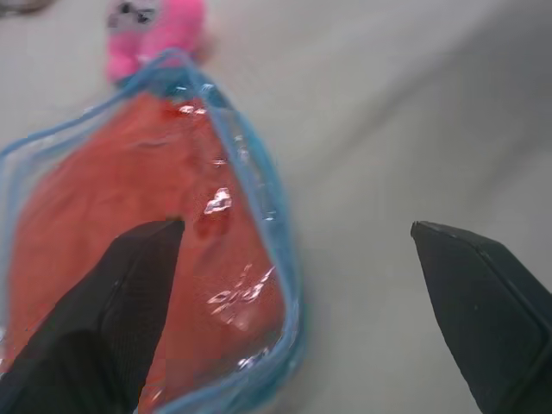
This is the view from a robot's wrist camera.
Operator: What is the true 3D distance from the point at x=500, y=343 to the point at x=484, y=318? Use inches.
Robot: Approximately 0.2 inches.
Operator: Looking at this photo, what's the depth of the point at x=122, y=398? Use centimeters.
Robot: About 6.4 centimeters from the camera.
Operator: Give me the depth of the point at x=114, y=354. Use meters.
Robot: It's 0.060 meters away.
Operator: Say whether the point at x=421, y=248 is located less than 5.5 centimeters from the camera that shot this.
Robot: No.
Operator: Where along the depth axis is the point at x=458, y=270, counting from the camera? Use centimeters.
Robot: Roughly 7.8 centimeters.
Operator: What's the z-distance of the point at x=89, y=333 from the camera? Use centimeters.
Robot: The camera is 5.6 centimeters from the point at x=89, y=333.
